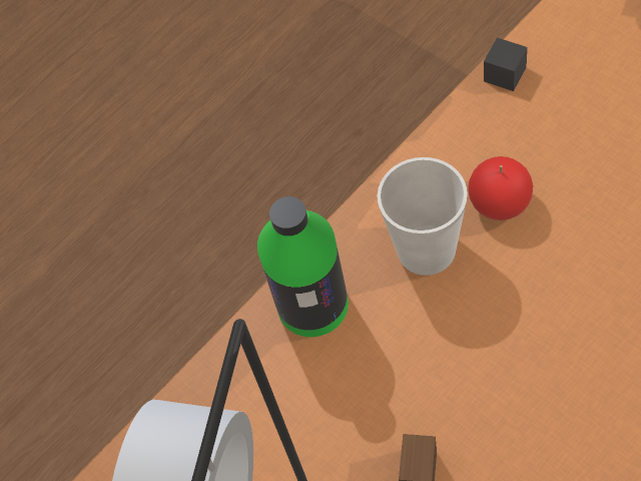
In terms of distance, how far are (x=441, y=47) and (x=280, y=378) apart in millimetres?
1329

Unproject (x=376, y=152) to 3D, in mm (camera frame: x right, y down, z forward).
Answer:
(102, -161, 2171)

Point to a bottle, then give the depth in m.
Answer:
[302, 269], 0.984 m

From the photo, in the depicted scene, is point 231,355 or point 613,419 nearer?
point 231,355

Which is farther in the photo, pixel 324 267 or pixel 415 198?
pixel 415 198

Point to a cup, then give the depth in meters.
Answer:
(423, 207), 1.106 meters

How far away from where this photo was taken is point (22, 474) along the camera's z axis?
1938 millimetres

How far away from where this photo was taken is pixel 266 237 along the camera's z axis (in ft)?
3.245

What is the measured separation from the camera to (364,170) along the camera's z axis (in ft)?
7.069

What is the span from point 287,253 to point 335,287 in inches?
2.99

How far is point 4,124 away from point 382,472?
1515 millimetres

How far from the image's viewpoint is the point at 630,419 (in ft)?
3.325

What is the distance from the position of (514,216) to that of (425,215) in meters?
0.083

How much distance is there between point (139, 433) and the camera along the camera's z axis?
23.37 inches

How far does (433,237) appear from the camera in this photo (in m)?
1.026

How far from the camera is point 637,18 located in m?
1.225

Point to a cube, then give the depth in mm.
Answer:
[505, 64], 1175 mm

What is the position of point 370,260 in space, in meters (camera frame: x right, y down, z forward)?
(0.047, 0.018, 1.121)

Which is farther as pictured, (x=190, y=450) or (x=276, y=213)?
(x=276, y=213)

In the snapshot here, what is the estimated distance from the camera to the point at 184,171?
7.219ft
